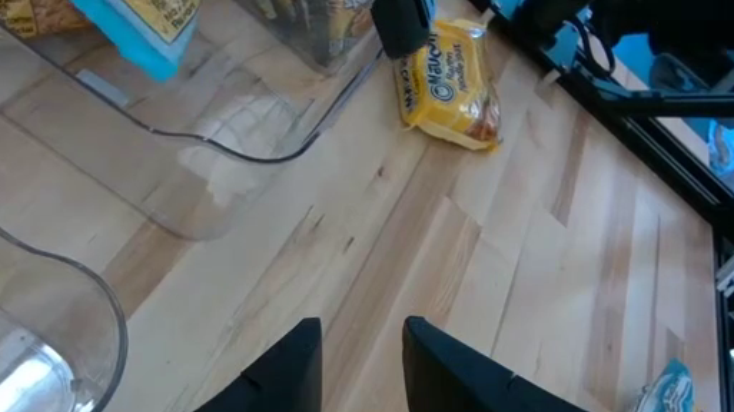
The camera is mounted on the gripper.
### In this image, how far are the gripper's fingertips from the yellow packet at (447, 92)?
about 0.343 m

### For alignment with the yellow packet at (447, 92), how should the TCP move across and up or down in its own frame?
right by 0.098 m and up by 0.055 m

